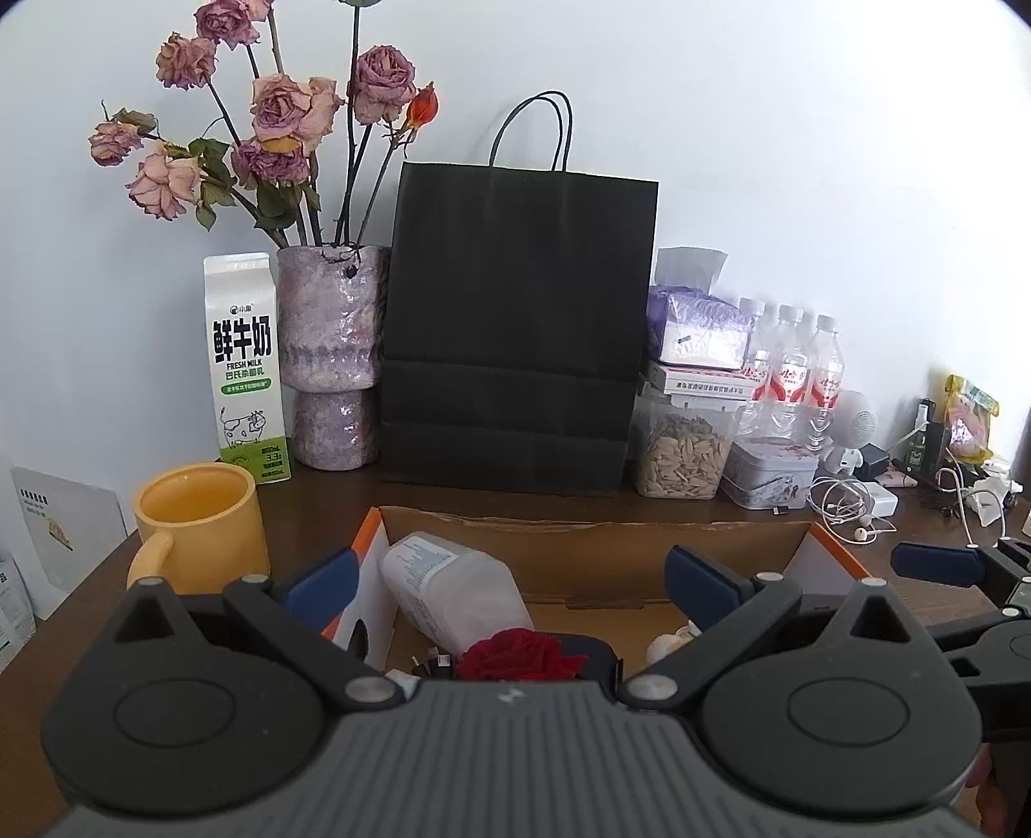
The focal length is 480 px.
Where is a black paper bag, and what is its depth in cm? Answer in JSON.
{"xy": [513, 324], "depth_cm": 45.0}
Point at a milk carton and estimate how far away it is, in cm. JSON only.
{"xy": [238, 283], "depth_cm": 38.3}
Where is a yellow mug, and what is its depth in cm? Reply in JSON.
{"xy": [212, 496], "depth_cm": 31.0}
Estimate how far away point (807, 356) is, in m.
0.531
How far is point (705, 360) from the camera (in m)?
0.434
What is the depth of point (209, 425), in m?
0.583
